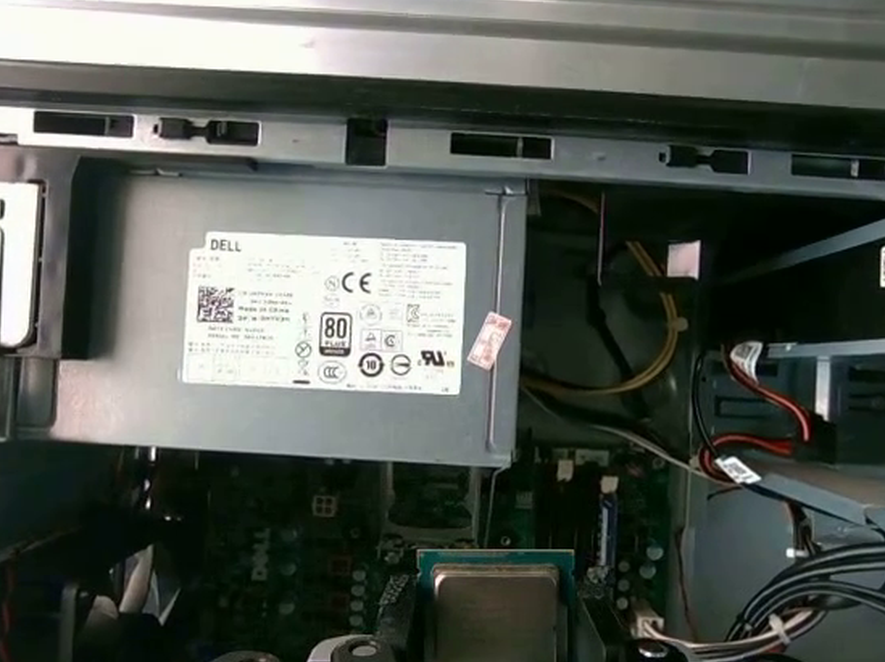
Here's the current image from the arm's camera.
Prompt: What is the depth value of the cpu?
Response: 150 mm, roughly.

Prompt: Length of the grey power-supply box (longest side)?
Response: Around 119 mm, longest side.

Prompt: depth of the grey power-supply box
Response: Roughly 178 mm.

